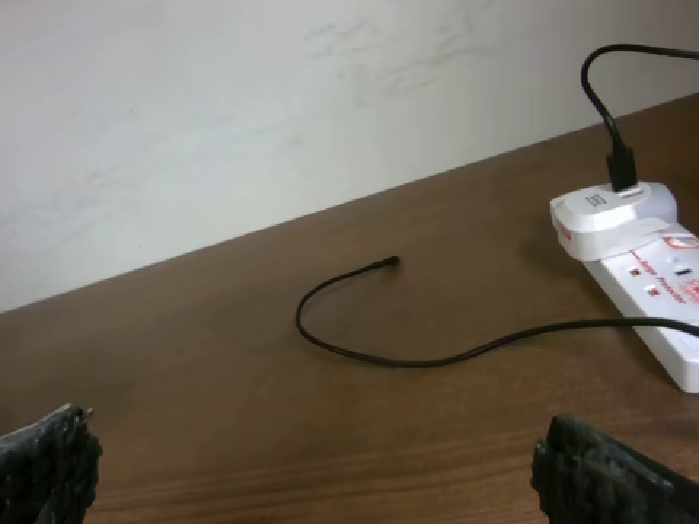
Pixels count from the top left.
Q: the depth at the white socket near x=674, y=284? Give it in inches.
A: The depth is 11.6 inches.
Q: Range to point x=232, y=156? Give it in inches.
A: Maybe 23.3 inches.
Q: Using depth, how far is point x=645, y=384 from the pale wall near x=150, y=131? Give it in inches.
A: Around 22.1 inches, point to point.
